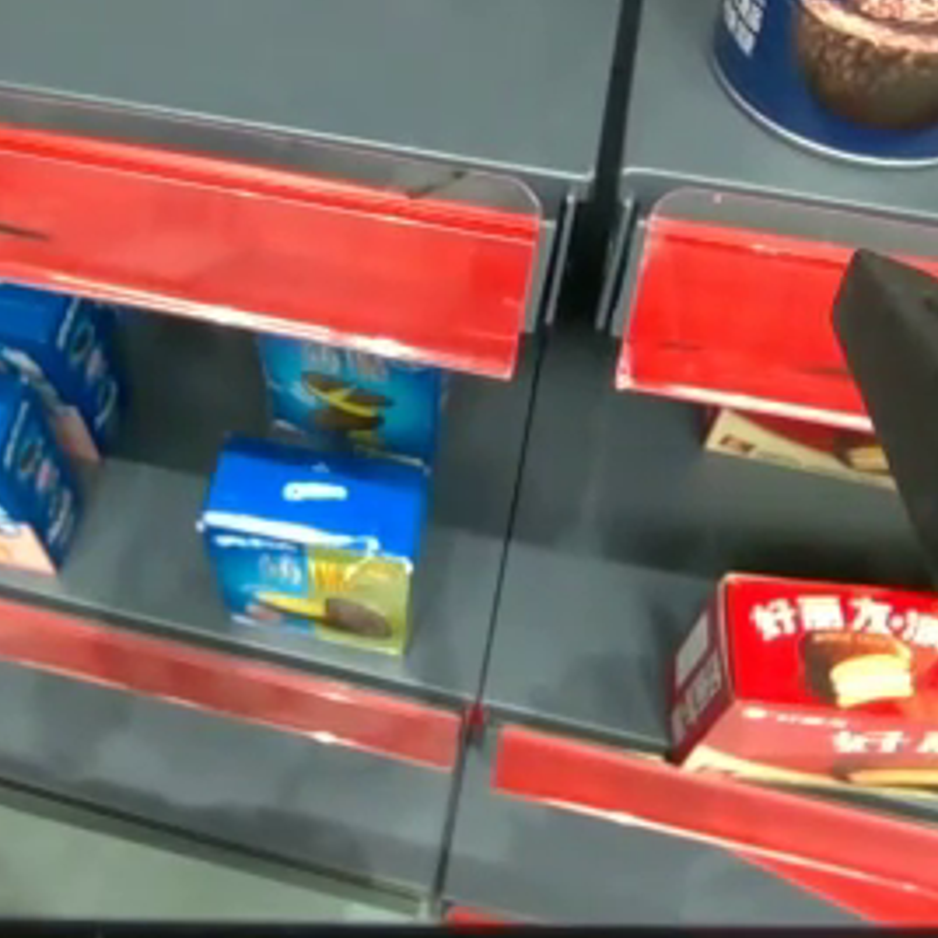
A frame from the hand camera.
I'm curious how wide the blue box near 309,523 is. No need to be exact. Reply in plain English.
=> Measured across, the blue box near 309,523 comes to 10 cm.
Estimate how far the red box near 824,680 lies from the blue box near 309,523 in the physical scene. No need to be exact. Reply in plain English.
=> The Euclidean distance from the blue box near 309,523 to the red box near 824,680 measures 23 cm.
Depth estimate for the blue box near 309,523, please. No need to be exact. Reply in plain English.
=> The estimated depth of the blue box near 309,523 from the camera is 51 cm.
